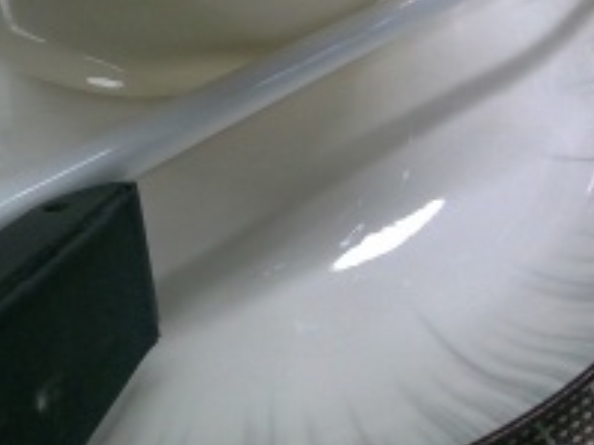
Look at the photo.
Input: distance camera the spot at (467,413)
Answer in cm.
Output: 8.3
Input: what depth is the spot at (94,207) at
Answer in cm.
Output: 8.4
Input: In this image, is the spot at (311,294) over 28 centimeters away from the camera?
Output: No.
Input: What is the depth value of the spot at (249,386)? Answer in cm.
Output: 10.5
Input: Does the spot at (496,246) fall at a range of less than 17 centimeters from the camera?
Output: Yes.
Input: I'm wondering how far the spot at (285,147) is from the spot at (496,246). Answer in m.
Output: 0.046
